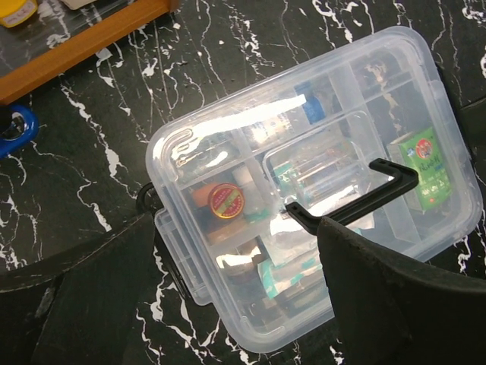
Question: Suppose you trimmed away the right half of the picture. Would most of the green carton @ 424,166 remain?
Answer: No.

Question: In normalised coordinates running from -1 at the left edge to +1 at the right edge, is the green carton @ 424,166's horizontal coordinate positive or negative?
Answer: Positive.

